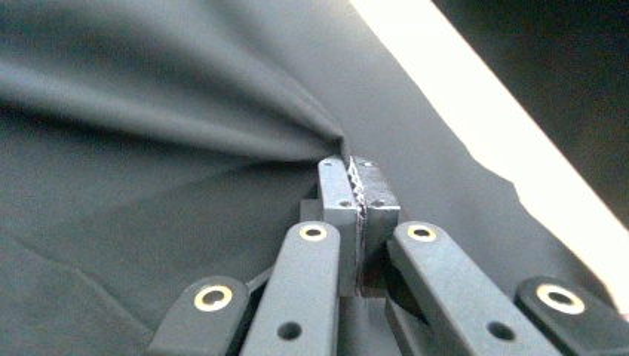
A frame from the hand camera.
| the spot at (184, 106) vs the spot at (291, 325) farther | The spot at (184, 106). |
| dist the spot at (295, 152) to the spot at (303, 172) | 0.015 meters. |
| deeper of the spot at (295, 152) and the spot at (316, 229) | The spot at (295, 152). |
| real distance the spot at (384, 233) to the spot at (291, 325) | 0.043 meters. |
| dist the spot at (373, 208) to the spot at (316, 229) | 0.017 meters. |
| range to the spot at (384, 233) | 0.088 meters. |
| distance from camera to the spot at (373, 208) | 0.086 meters. |
